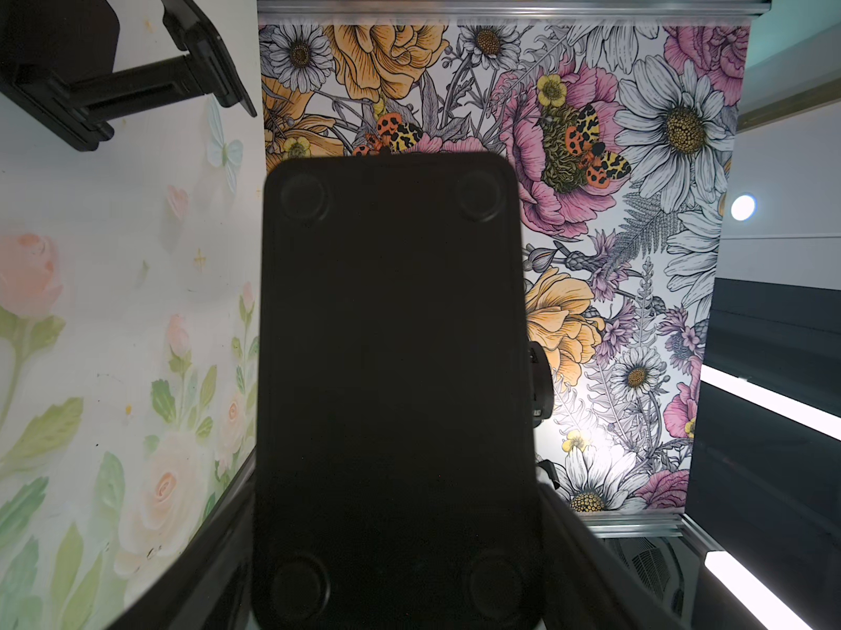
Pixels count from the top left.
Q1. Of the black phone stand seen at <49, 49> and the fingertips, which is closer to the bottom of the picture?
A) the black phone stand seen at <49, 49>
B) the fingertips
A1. B

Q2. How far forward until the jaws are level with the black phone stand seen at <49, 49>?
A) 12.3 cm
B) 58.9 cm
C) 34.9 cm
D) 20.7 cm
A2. D

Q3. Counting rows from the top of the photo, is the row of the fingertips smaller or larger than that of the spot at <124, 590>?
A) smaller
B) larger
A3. A

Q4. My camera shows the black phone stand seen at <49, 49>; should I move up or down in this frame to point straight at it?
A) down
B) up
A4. B

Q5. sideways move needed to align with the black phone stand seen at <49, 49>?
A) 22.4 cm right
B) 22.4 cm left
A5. B

